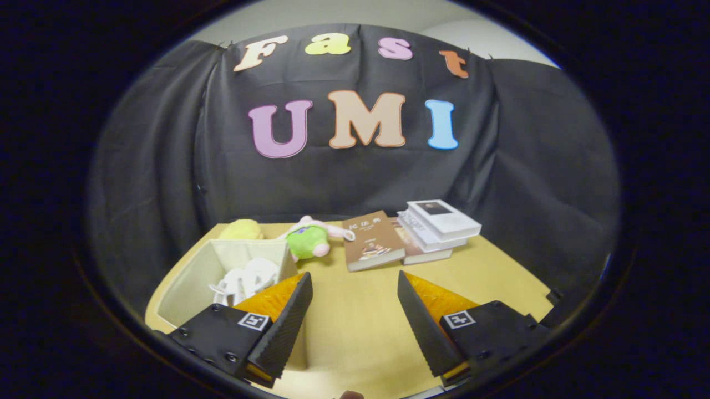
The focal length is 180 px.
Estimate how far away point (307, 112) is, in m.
0.69
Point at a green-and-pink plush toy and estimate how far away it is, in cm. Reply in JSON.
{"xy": [308, 241], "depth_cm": 46.2}
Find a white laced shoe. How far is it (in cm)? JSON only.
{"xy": [247, 280], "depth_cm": 27.2}
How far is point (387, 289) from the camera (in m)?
0.40
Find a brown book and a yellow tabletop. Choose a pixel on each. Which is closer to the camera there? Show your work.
Brown book: at (371, 243), depth ≈ 51.7 cm
Yellow tabletop: at (355, 310), depth ≈ 34.0 cm
Depths: 34.0 < 51.7
Closer to the camera: yellow tabletop
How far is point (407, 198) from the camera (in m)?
0.90
